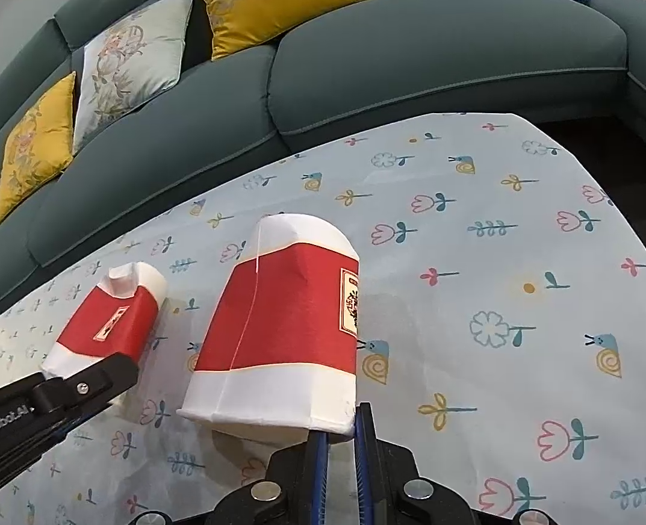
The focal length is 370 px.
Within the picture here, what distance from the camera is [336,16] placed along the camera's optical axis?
27.39 inches

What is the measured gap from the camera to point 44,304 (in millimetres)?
322

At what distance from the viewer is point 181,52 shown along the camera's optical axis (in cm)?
82.4

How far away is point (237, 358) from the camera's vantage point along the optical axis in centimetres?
12.7

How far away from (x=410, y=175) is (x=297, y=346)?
14.4 centimetres

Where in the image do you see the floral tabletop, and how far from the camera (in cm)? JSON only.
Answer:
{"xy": [521, 283], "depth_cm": 14.9}

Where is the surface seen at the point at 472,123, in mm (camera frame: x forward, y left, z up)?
(237, -102, 102)

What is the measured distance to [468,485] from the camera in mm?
107

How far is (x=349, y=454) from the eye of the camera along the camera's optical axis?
13.0 centimetres

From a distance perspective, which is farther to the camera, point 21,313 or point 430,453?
point 21,313

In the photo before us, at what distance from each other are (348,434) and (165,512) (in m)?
0.11

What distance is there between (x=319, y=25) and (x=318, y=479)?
84.2cm

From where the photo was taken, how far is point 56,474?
177 millimetres

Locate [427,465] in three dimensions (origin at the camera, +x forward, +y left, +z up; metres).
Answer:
(0.117, -0.038, -0.072)

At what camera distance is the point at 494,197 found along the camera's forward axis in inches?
7.35

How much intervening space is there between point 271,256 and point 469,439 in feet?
0.34

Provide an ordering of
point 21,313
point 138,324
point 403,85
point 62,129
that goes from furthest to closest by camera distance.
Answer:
point 62,129 → point 403,85 → point 21,313 → point 138,324

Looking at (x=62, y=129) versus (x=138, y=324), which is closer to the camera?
(x=138, y=324)
